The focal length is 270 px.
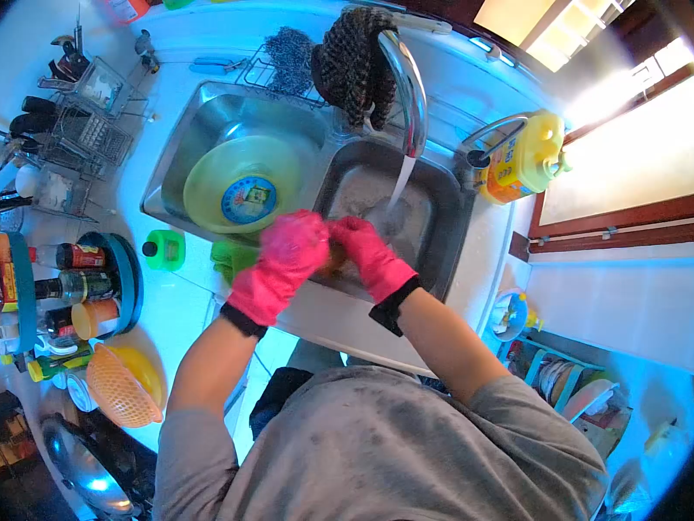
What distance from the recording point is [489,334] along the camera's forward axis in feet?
3.562

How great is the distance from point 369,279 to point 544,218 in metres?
1.487

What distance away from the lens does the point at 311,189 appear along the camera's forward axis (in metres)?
0.554

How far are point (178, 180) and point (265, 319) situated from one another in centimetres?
48.1

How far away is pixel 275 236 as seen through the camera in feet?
1.143

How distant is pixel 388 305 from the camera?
1.300 ft

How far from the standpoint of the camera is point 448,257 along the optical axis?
21.84 inches

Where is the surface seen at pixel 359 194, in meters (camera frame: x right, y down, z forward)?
(0.034, -0.171, 0.679)

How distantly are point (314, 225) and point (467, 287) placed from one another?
1.141 feet

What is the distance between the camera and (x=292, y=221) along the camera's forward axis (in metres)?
0.348

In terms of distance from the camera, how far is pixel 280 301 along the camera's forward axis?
0.338 meters

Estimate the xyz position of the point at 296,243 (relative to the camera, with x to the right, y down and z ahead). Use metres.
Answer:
(-0.066, -0.022, 0.346)

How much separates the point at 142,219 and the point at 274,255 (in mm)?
408

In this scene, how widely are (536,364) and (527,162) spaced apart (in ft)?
3.709

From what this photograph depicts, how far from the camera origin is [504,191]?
16.86 inches

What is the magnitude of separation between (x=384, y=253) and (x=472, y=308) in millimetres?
257

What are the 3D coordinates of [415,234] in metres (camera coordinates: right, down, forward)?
(0.184, -0.069, 0.697)

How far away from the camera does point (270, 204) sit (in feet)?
2.208
